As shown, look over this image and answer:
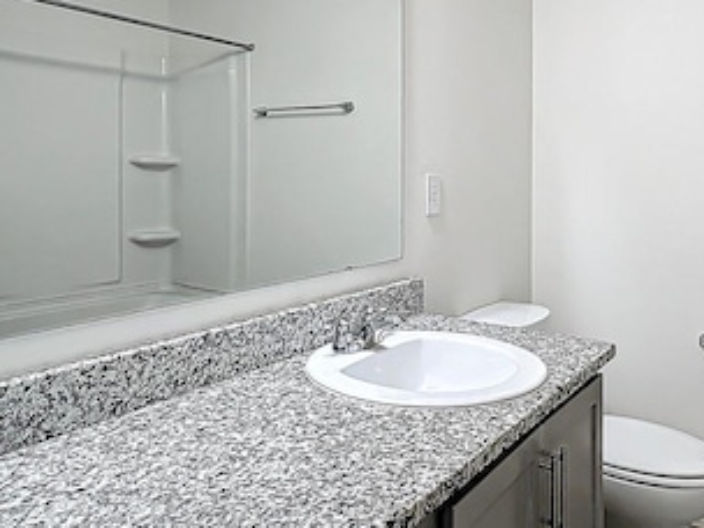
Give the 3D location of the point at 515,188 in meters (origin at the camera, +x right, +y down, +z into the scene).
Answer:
(0.61, -0.29, 2.32)

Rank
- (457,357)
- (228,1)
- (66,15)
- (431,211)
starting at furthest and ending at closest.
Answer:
(431,211) → (457,357) → (228,1) → (66,15)

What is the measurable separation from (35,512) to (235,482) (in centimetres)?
21

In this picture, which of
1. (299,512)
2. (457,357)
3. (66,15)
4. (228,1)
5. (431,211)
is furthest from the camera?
(431,211)

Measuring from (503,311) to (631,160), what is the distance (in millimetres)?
738

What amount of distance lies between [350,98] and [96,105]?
67 centimetres

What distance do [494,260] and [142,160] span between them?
1.41 meters

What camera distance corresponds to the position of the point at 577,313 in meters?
2.41

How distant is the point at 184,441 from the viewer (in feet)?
3.09

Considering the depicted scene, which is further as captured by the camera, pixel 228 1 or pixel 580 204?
pixel 580 204

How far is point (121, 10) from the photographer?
1044 mm

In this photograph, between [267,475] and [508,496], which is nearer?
[267,475]

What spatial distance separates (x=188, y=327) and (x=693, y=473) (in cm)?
130

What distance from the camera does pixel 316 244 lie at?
1481 millimetres

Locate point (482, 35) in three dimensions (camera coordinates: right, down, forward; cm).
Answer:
(44, -77, 203)

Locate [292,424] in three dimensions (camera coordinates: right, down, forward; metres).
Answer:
(-0.08, 0.23, 1.00)

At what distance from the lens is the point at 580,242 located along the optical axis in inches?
93.0

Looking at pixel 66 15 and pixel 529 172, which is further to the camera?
pixel 529 172

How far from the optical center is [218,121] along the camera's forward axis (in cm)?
122

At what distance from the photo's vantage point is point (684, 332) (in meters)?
2.18

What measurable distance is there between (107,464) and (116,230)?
39 centimetres

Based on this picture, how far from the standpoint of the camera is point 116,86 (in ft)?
3.47

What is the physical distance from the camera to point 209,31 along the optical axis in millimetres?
1175
